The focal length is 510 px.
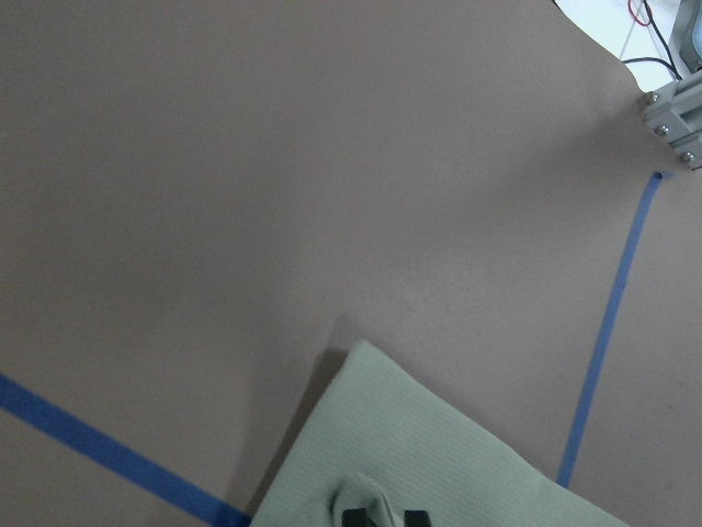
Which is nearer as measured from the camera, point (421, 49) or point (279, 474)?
point (279, 474)

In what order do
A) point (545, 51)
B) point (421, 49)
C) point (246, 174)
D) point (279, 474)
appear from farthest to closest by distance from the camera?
point (545, 51) > point (421, 49) > point (246, 174) > point (279, 474)

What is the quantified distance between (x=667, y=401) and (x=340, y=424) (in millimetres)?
246

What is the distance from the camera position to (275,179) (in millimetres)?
259

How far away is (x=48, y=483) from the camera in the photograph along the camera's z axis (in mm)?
191

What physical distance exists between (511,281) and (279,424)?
16.5 centimetres

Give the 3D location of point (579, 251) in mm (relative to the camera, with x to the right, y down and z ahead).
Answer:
(153, -10, 343)

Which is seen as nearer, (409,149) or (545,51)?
(409,149)

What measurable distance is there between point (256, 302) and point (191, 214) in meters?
0.05

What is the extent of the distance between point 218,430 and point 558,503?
0.657ft

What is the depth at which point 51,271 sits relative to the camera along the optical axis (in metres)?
0.21

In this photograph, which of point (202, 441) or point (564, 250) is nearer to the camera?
point (202, 441)

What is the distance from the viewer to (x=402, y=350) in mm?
270

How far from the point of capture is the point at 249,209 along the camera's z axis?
0.821 feet

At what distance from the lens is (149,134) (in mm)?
237

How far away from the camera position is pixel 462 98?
0.33 metres

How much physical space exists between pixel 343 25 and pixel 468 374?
21.3 centimetres

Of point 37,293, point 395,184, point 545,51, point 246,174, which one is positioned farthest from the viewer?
point 545,51

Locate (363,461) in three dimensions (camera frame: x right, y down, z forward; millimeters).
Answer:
(6, 94, 247)

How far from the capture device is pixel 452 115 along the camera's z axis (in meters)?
0.32

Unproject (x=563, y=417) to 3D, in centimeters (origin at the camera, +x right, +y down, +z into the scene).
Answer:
(12.7, 9.1, 30.7)

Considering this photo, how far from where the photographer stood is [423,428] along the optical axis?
0.870 ft

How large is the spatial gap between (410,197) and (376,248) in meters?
0.04
